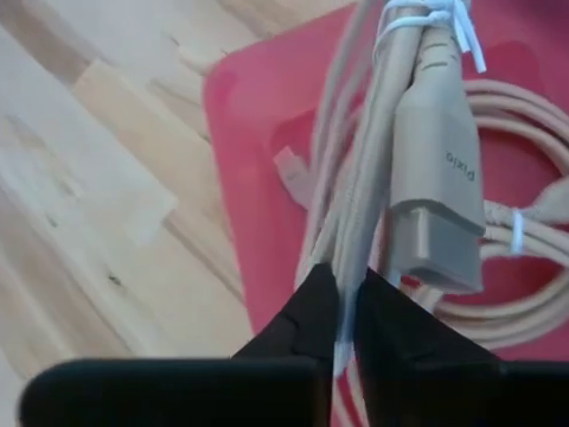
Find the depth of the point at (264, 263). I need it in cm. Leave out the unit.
23.2
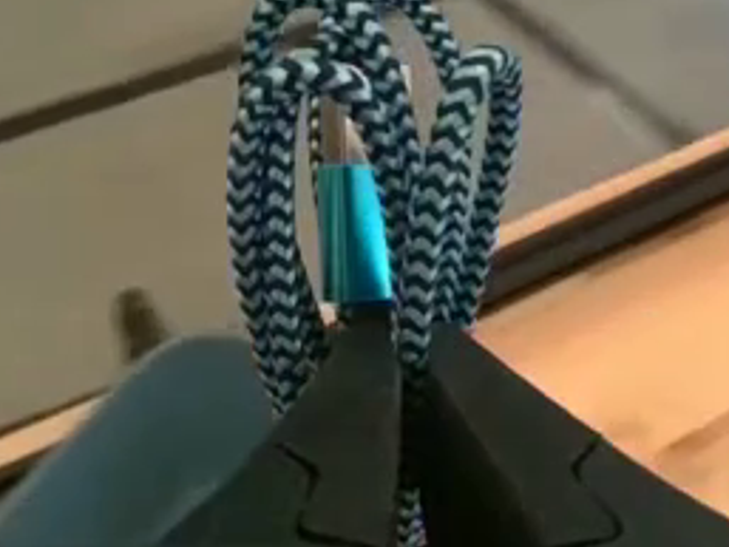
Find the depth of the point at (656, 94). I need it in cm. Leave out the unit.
202.4
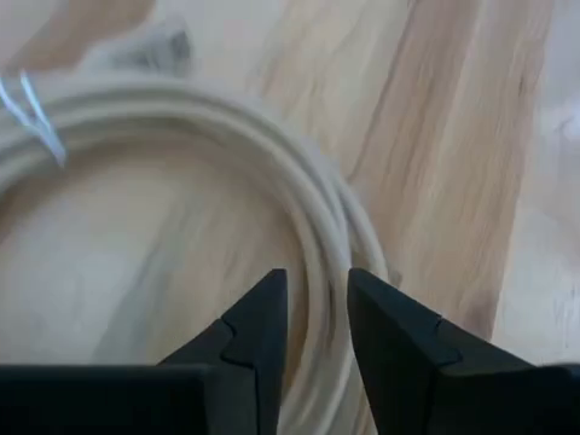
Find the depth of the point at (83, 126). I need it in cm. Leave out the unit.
12.5
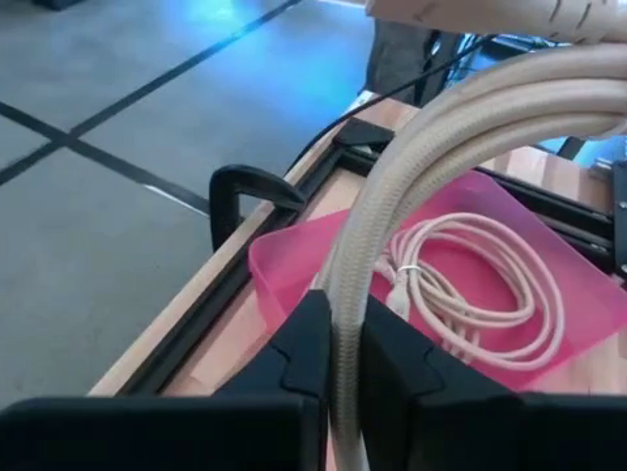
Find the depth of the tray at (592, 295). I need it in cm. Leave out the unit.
35.0
